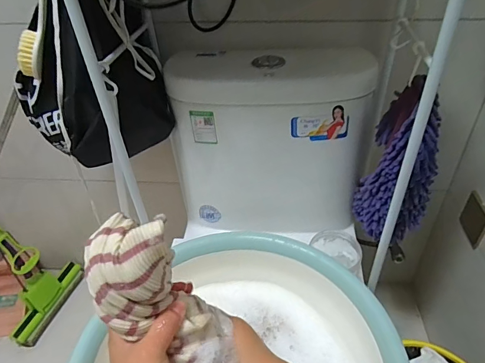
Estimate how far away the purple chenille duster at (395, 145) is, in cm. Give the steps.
Opposite edges: (426, 75), (370, 236)
Real size ≈ 30.3 cm
Size in the image = sqrt((426 - 370)^2 + (236 - 75)^2) = 170 px
Focal length ≈ 380 px
Distance from the camera = focal length * real size / size in the image = 380 * 30.3 / 170 = 67.7 cm
